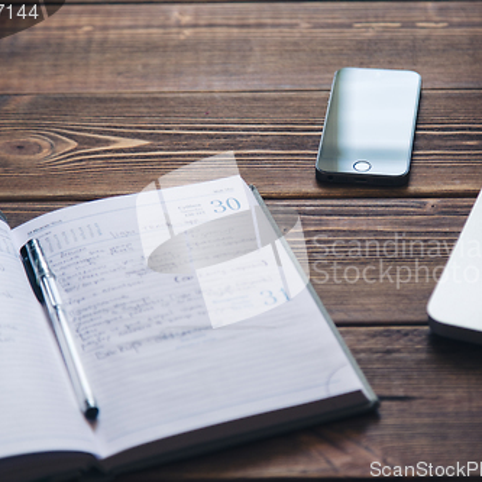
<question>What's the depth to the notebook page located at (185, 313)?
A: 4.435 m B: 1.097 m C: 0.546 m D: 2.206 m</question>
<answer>C</answer>
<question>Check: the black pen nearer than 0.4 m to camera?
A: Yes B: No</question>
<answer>B</answer>
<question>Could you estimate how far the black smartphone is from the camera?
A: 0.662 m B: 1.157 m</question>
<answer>A</answer>
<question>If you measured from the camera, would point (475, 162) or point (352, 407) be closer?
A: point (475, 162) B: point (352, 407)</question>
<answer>B</answer>
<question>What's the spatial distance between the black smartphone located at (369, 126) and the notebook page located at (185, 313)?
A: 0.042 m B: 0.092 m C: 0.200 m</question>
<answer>C</answer>
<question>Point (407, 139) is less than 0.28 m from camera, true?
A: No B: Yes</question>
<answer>A</answer>
